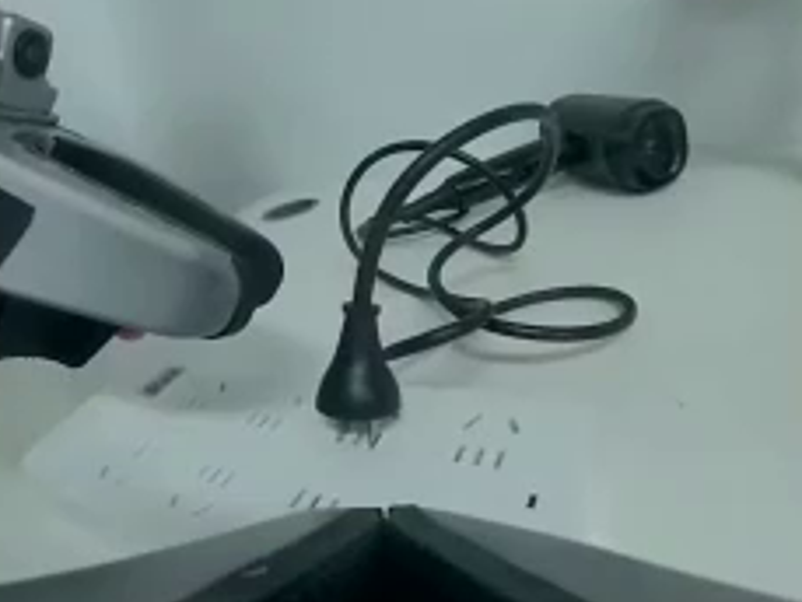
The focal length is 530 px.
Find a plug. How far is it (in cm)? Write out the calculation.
Position in the image: (362, 390)
Endpoints: (358, 302), (358, 425)
Apparent size = 425 - 302 = 123 px
Real size: about 4.0 cm
Depth = focal length * real size / apparent size = 530 * 4.0 / 123 = 17.2 cm
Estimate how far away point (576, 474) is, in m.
0.143
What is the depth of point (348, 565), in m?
0.091
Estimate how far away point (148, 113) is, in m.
0.759
